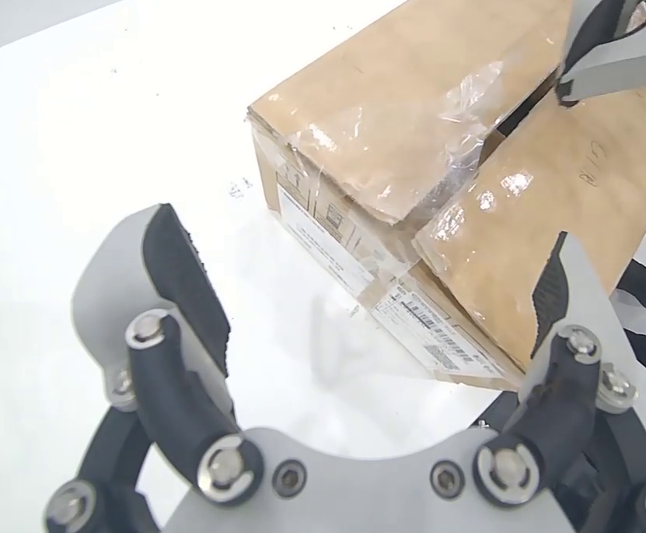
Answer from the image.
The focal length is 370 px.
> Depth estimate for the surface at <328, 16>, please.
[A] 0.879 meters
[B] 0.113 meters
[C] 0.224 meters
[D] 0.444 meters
D
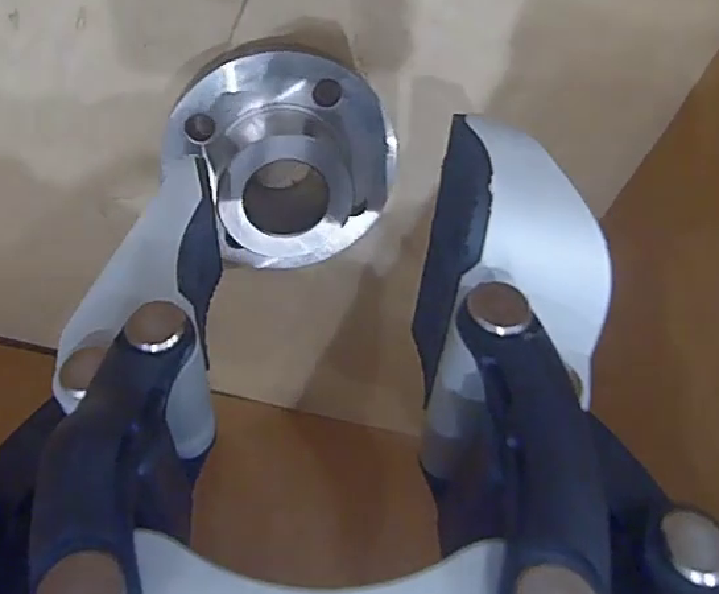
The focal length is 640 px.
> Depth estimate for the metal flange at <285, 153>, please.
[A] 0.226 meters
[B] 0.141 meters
B
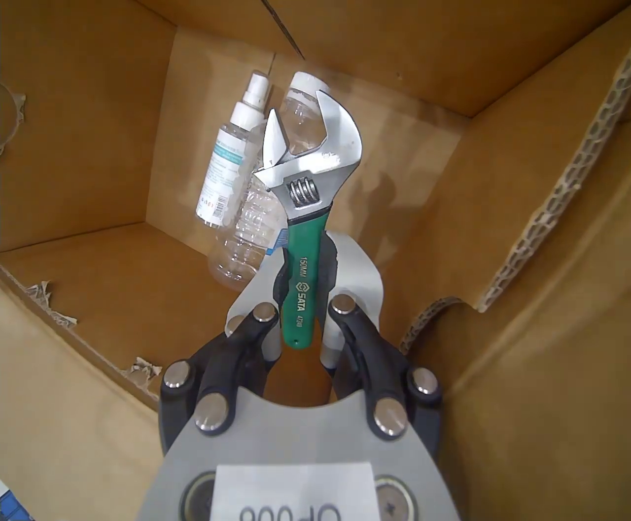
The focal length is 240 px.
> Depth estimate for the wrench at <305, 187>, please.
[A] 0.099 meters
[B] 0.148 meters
A
